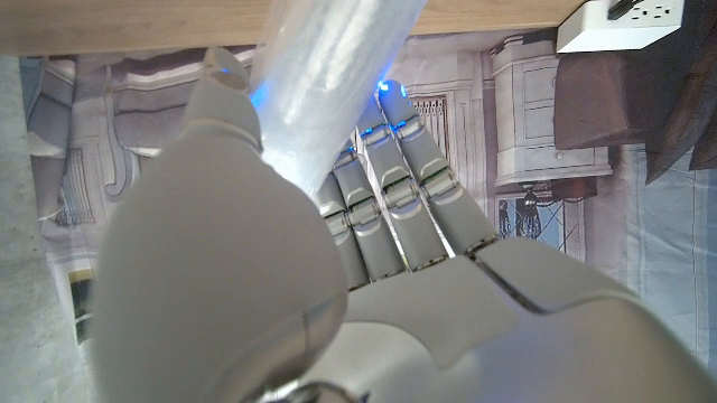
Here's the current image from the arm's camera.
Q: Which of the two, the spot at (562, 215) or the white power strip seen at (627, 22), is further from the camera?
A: the spot at (562, 215)
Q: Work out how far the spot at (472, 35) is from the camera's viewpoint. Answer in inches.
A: 20.0 inches
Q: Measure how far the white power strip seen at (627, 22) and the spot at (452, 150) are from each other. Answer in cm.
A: 31.4 centimeters
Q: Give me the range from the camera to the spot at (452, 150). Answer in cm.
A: 52.8 centimeters
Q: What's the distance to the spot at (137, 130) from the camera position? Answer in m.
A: 0.635 meters
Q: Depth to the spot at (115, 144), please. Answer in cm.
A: 63.9 centimeters
